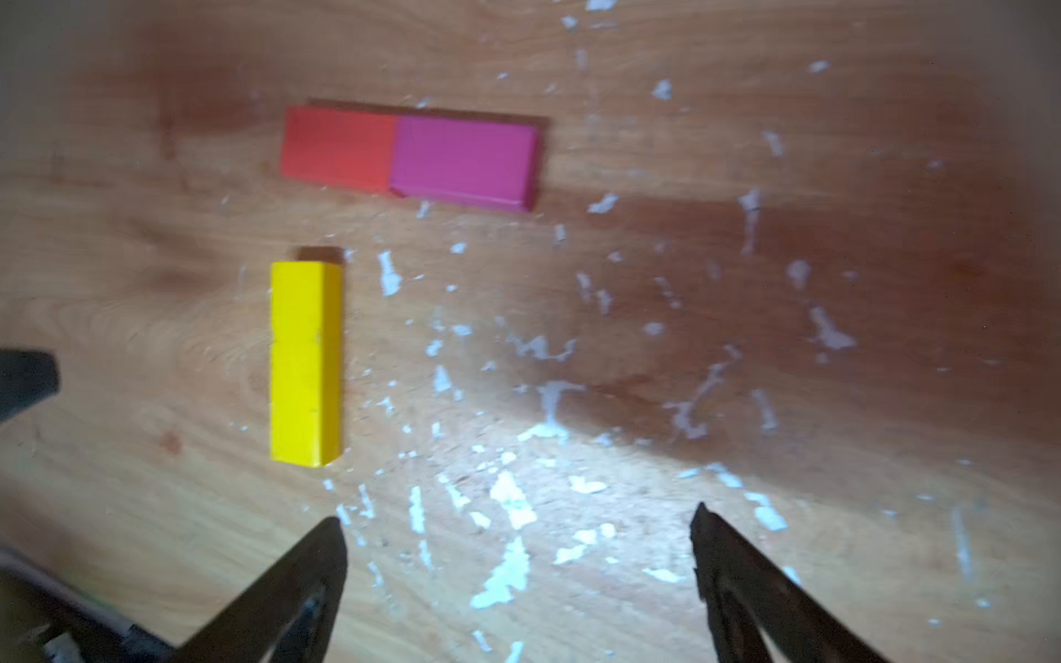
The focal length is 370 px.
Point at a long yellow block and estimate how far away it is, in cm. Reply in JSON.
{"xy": [307, 284], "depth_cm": 17.6}
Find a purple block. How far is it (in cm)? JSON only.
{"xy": [466, 162], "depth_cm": 15.0}
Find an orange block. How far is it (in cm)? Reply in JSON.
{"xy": [337, 143], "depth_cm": 16.7}
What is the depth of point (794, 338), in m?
0.135
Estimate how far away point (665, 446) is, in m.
0.147
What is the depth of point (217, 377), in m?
0.211
